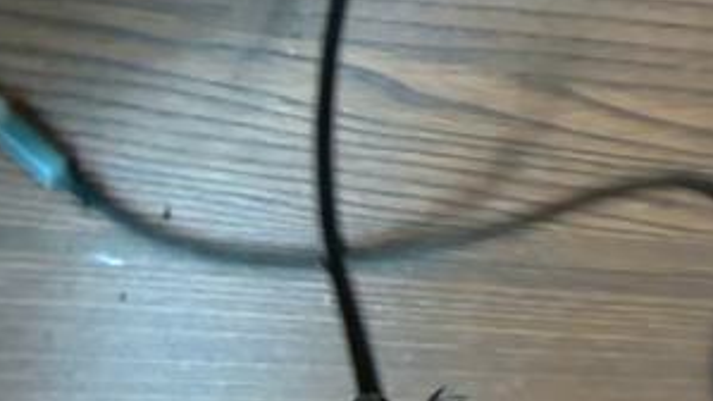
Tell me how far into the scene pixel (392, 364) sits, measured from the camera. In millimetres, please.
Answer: 304 millimetres or so.
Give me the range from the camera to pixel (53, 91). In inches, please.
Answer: Maybe 8.7 inches.
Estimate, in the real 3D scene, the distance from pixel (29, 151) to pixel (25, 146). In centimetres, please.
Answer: It's about 0.2 centimetres.
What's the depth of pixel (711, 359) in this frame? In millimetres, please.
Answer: Estimated at 342 millimetres.
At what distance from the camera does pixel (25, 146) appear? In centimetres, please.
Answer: Maybe 22.8 centimetres.
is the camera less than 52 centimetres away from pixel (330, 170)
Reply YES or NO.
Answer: YES.
